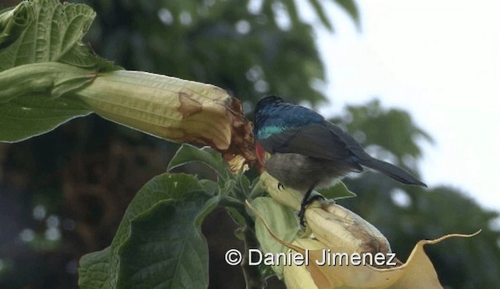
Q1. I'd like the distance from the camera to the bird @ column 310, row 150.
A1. It's roughly 75.3 centimeters from the lens.

